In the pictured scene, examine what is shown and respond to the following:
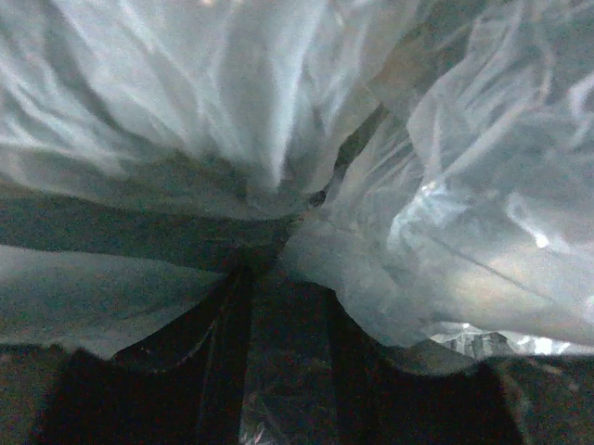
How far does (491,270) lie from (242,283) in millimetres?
76

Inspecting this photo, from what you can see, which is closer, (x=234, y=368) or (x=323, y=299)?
(x=234, y=368)

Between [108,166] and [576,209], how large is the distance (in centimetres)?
13.2

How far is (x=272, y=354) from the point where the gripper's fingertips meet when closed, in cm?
3.5

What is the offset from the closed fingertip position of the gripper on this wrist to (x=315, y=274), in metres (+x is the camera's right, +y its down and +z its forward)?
(0.008, -0.004, -0.029)

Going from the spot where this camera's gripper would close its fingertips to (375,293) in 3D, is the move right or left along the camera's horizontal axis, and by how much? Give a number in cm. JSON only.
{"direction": "right", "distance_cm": 2.6}

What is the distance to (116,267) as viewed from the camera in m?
0.11

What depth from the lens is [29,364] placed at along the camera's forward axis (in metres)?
0.03

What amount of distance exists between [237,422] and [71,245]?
0.212 feet

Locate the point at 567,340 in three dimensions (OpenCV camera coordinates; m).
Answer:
(0.085, 0.037, 0.127)

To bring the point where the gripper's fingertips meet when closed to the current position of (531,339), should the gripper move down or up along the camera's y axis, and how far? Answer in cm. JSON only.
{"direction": "down", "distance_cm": 2.0}

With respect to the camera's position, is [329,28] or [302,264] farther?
[302,264]

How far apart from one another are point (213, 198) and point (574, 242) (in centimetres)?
10.8

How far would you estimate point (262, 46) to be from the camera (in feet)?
0.31

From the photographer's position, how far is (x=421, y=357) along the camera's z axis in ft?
0.23

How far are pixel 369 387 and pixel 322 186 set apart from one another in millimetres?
60

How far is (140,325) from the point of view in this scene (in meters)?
0.12

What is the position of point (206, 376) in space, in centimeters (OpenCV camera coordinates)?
(-1.5, 2.6, 6.8)

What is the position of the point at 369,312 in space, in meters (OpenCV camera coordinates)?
(0.019, 0.023, 0.103)

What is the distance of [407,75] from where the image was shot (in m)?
0.10

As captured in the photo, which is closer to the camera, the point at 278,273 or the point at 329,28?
the point at 329,28

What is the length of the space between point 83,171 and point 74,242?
2.0 centimetres

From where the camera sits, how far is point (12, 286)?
0.11 m

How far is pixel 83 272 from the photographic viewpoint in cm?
10.8

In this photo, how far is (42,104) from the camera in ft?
0.31
